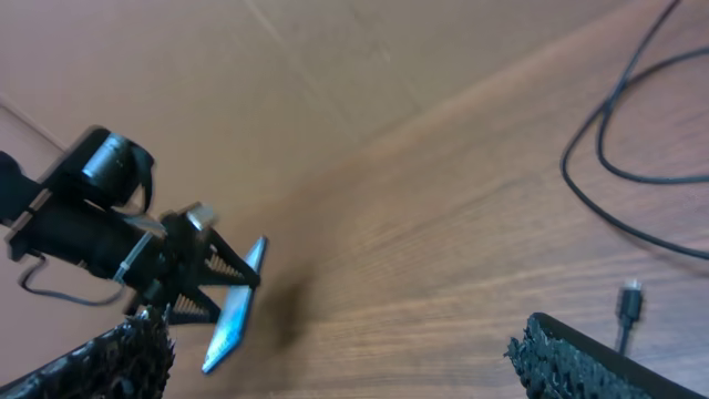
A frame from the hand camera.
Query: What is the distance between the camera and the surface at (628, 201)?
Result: 29.6 cm
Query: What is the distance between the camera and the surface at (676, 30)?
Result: 39.1 cm
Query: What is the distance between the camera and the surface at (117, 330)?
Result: 7.6 cm
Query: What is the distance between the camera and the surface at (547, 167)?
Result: 37.3 cm
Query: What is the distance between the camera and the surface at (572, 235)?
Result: 30.6 cm
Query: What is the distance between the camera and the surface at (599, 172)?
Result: 33.1 cm
